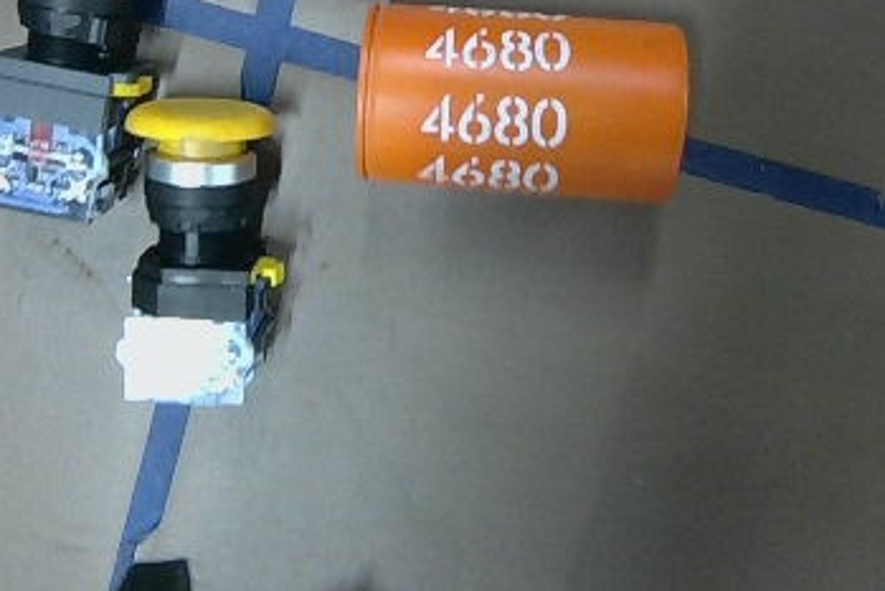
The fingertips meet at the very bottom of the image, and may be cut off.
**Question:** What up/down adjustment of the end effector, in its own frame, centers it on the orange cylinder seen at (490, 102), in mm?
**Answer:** 57 mm up

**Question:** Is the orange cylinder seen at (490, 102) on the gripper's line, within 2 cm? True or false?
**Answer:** False

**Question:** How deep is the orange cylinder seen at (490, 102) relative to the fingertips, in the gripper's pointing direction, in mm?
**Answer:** 129 mm

